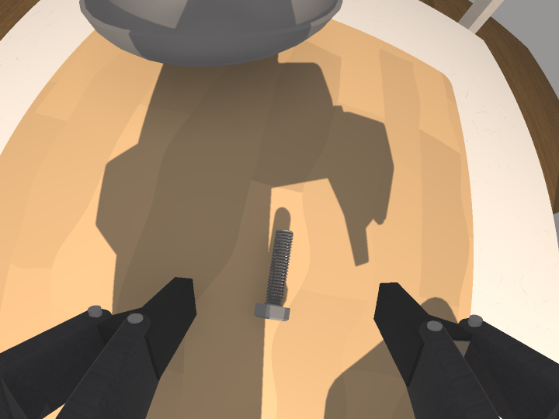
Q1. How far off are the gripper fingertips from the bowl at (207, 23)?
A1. 0.183 meters

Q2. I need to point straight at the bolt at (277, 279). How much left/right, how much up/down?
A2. 0.003 meters to the left / 0.006 meters up

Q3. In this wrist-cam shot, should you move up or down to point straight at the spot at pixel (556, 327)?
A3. down

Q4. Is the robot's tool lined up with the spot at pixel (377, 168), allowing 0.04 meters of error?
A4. no

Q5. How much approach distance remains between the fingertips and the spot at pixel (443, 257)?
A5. 0.043 meters

